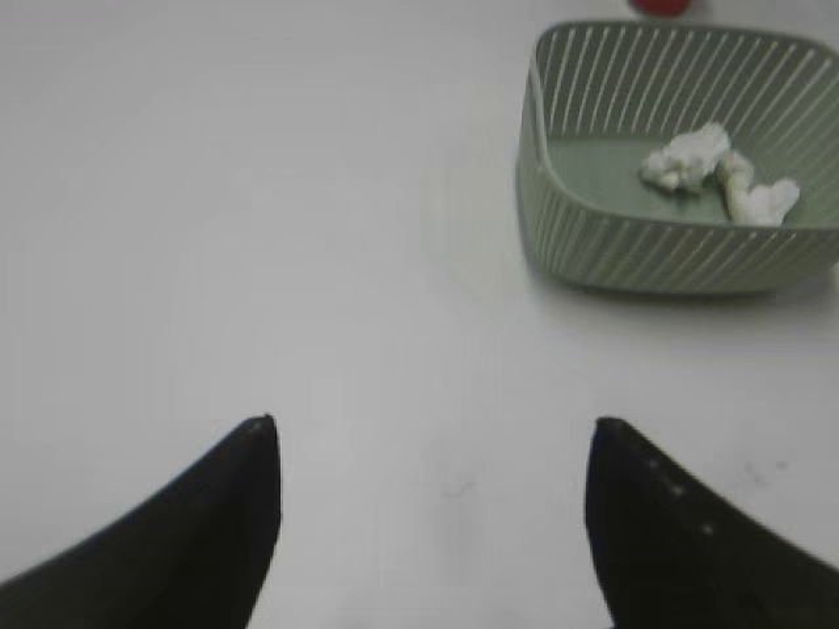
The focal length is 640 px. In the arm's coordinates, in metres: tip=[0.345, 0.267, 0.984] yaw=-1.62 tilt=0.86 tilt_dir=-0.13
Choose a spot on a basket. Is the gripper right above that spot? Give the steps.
Basket: pixel (656, 250)
Where the gripper would land: (381, 581)
Error right in the image ~ 0.136 m
Error up in the image ~ 0.158 m
Image right, in the arm's axes = (cos(yaw), sin(yaw)) = (cos(-1.62), sin(-1.62)) = (-0.049, -0.999)
Image up, in the arm's axes = (-sin(yaw), cos(yaw)) = (0.999, -0.049)
Move = error right * image right + error up * image up = 0.136 * (-0.049, -0.999) + 0.158 * (0.999, -0.049) = (0.151, -0.144) m
New position = tip + move = (0.345, 0.267) + (0.151, -0.144) = (0.496, 0.123) m
Distance to move = sqrt(0.151**2 + (-0.144)**2) = 0.209 m
Lined up (within 0.02 m)? 0.209 >= 0.02, so no
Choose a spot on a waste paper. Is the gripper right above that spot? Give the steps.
Waste paper: pixel (737, 176)
Where the gripper would land: (381, 581)
Error right in the image ~ 0.228 m
Error up in the image ~ 0.255 m
Image right, in the arm's axes = (cos(yaw), sin(yaw)) = (cos(-1.62), sin(-1.62)) = (-0.049, -0.999)
Image up, in the arm's axes = (-sin(yaw), cos(yaw)) = (0.999, -0.049)
Move = error right * image right + error up * image up = 0.228 * (-0.049, -0.999) + 0.255 * (0.999, -0.049) = (0.244, -0.240) m
New position = tip + move = (0.345, 0.267) + (0.244, -0.240) = (0.589, 0.027) m
Distance to move = sqrt(0.244**2 + (-0.240)**2) = 0.342 m
Lined up (within 0.02 m)? 0.342 >= 0.02, so no
